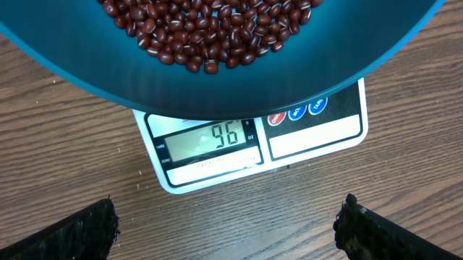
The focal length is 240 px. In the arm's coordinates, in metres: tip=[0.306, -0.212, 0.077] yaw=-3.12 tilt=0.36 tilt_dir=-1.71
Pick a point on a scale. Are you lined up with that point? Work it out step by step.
Scale: pixel (206, 152)
Where the gripper would land: (225, 169)
Error right in the image ≈ -0.013 m
Error up in the image ≈ 0.012 m
Image right, in the arm's axes = (cos(yaw), sin(yaw)) = (cos(-3.12), sin(-3.12)) = (-1.000, -0.022)
Image up, in the arm's axes = (-sin(yaw), cos(yaw)) = (0.022, -1.000)
Move = error right × image right + error up × image up = -0.013 × (-1.000, -0.022) + 0.012 × (0.022, -1.000) = (0.013, -0.012) m
Target = tip + move = (0.306, -0.212) + (0.013, -0.012) = (0.319, -0.224) m
Distance to move = √(0.013² + (-0.012)²) = 0.018 m
Lined up (within 0.02 m)? 0.018 < 0.02, so yes
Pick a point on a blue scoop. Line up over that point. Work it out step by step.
Blue scoop: pixel (356, 32)
Where the gripper would land: (225, 169)
Error right in the image ≈ 0.050 m
Error up in the image ≈ 0.074 m
Image right, in the arm's axes = (cos(yaw), sin(yaw)) = (cos(-3.12), sin(-3.12)) = (-1.000, -0.022)
Image up, in the arm's axes = (-sin(yaw), cos(yaw)) = (0.022, -1.000)
Move = error right × image right + error up × image up = 0.050 × (-1.000, -0.022) + 0.074 × (0.022, -1.000) = (-0.048, -0.075) m
Target = tip + move = (0.306, -0.212) + (-0.048, -0.075) = (0.258, -0.287) m
Distance to move = √((-0.048)² + (-0.075)²) = 0.089 m
Lined up already (within 0.02 m)? 0.089 ≥ 0.02, so no
